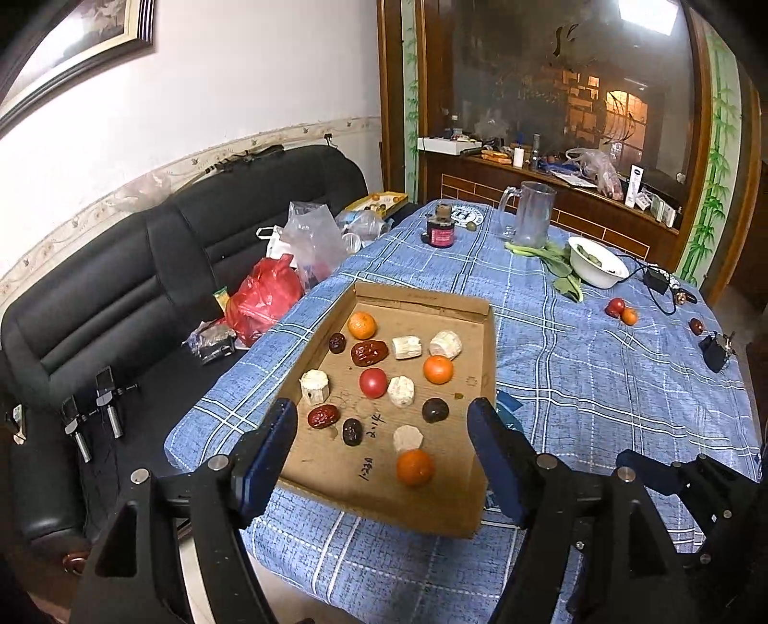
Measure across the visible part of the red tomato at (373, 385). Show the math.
Actual size ~ 3.2 cm
Endpoints: (373, 367), (373, 398)
Size in pixels = 398 - 367 = 31 px
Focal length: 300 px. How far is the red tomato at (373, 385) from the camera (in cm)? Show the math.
Distance from the camera = focal length * actual size / size in pixels = 300 * 3.2 / 31 = 31.0 cm
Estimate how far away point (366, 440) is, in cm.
27.4
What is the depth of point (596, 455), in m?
0.242
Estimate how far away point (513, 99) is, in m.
0.926
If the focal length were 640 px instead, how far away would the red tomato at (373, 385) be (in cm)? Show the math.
Distance from the camera = focal length * actual size / size in pixels = 640 * 3.2 / 31 = 66.1 cm
